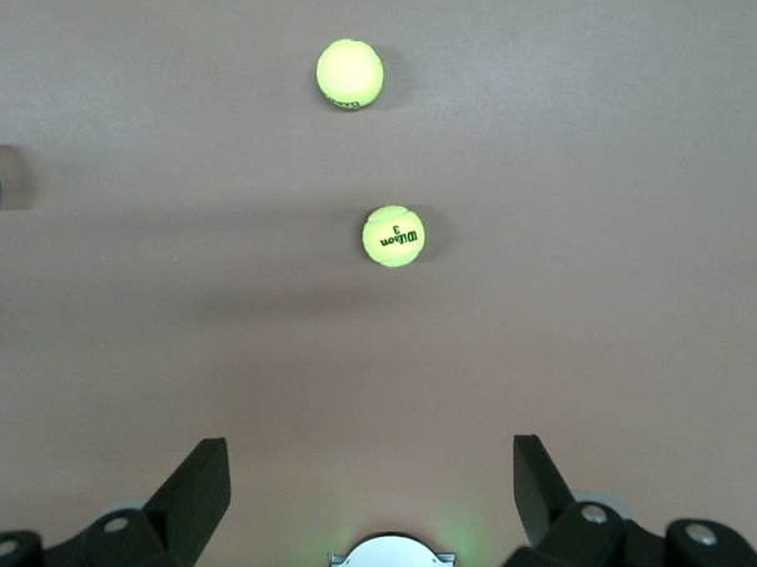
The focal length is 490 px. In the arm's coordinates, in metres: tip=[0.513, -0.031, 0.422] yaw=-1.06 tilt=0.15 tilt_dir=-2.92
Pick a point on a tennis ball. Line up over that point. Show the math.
Tennis ball: at (348, 66)
Spot straight below the gripper: (404, 237)
Gap right in the picture ≈ -0.055 m
Gap up in the picture ≈ 0.173 m
Picture right, in the arm's axes = (cos(yaw), sin(yaw)) = (cos(-1.06), sin(-1.06)) = (0.489, -0.872)
Picture up, in the arm's axes = (-sin(yaw), cos(yaw)) = (0.872, 0.489)
Move = gap right · picture right + gap up · picture up = -0.055 · (0.489, -0.872) + 0.173 · (0.872, 0.489) = (0.124, 0.133) m
New position = tip + move = (0.513, -0.031) + (0.124, 0.133) = (0.637, 0.102) m
Distance to move = √(0.124² + 0.133²) = 0.182 m
Already lined up (within 0.02 m)? 0.182 ≥ 0.02, so no
